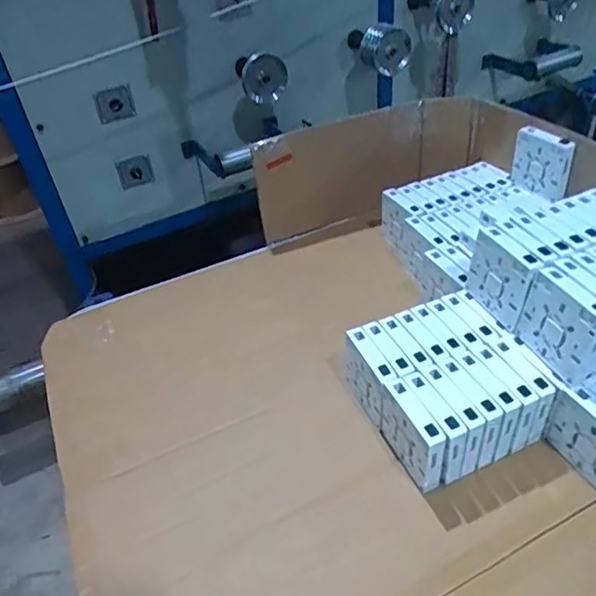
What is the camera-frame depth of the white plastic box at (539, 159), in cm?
78.2
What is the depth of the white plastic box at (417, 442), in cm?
55.7
